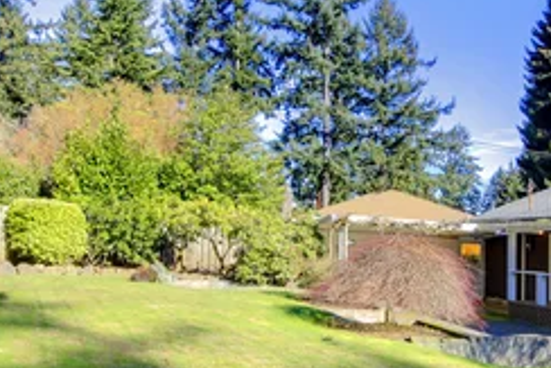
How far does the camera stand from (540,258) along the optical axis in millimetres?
19024

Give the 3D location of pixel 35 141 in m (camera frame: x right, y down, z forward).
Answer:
(-9.23, -1.57, 28.03)

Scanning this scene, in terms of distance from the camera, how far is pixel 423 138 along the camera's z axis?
41.0 m

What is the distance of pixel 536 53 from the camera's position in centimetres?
3599

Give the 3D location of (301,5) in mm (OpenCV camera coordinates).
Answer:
(1578, -10040, 40817)

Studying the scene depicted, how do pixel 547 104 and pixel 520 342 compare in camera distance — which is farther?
pixel 547 104

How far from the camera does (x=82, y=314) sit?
390 inches

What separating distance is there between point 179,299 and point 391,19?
32300mm

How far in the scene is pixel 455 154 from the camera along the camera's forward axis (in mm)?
43688

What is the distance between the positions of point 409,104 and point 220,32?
11.5 meters

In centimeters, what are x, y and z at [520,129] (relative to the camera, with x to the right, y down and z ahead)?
(1330, -291, 3722)

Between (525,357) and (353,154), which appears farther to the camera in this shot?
(353,154)

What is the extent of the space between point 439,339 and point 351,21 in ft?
107

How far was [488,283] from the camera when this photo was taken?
69.9 ft

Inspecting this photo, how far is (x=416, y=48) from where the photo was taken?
42.3 meters

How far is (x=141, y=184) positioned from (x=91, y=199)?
5.05 ft

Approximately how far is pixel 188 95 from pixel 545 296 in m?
20.6

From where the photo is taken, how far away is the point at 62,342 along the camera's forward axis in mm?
7619

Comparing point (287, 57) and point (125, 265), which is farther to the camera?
point (287, 57)

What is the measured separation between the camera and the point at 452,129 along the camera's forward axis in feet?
140

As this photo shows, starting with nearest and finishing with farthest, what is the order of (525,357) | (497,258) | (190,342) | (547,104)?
(190,342), (525,357), (497,258), (547,104)

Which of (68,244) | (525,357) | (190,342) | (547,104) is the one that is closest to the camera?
(190,342)

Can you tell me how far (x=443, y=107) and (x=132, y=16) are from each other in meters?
18.5
